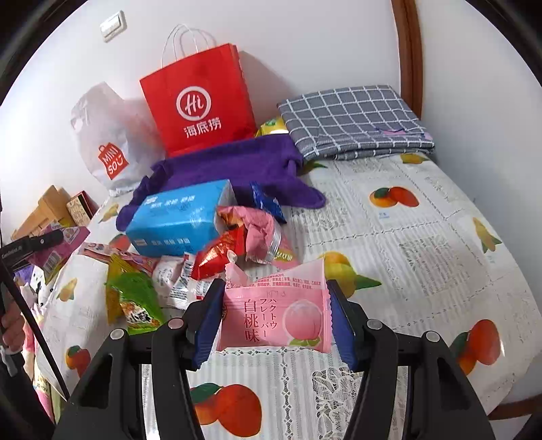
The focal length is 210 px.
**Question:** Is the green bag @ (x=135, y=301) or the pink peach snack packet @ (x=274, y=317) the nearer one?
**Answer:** The pink peach snack packet.

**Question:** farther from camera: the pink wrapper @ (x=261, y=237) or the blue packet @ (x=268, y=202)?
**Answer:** The blue packet.

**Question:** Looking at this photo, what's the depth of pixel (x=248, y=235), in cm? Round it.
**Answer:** 21 centimeters.

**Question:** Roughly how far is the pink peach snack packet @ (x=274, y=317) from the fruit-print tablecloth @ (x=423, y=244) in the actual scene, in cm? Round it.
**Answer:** 22 centimeters.

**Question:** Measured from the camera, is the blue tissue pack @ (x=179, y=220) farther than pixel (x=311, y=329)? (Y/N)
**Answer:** Y.

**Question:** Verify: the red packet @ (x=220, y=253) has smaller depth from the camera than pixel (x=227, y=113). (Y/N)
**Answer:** Y.

